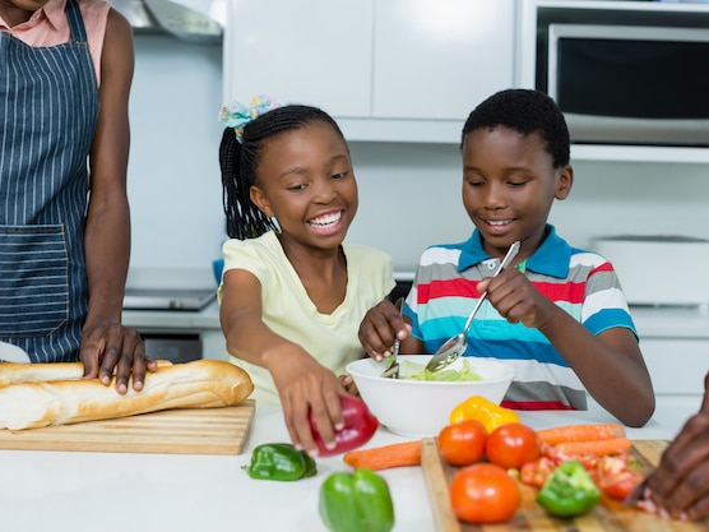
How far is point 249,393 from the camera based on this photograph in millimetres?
1254

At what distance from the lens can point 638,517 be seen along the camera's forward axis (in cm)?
79

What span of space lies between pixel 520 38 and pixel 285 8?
68 cm

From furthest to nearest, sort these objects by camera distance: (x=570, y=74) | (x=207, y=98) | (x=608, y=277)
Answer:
(x=207, y=98) > (x=570, y=74) > (x=608, y=277)

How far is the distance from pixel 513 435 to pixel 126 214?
92 cm

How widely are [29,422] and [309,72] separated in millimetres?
1664

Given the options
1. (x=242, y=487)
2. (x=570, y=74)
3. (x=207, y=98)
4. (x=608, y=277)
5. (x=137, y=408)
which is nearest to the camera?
(x=242, y=487)

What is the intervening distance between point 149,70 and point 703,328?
1.86 m

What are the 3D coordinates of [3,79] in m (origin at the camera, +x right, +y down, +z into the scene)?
(-0.57, -0.30, 1.43)

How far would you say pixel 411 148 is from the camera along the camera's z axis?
9.53ft

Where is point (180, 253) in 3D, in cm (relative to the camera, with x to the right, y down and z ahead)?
(-57, -4, 291)

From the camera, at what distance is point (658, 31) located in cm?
244

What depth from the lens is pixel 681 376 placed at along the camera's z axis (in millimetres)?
2406

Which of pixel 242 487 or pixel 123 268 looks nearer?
pixel 242 487

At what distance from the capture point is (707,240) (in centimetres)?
269

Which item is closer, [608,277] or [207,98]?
[608,277]

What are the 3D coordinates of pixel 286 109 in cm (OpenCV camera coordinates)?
(-12, -28, 156)

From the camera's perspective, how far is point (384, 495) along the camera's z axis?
2.51 feet

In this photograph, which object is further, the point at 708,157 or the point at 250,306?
the point at 708,157

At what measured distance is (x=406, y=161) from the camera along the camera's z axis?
291 cm

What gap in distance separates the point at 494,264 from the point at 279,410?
0.47 metres

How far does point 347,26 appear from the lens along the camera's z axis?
2.54 meters

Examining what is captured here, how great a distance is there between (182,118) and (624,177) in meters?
1.46
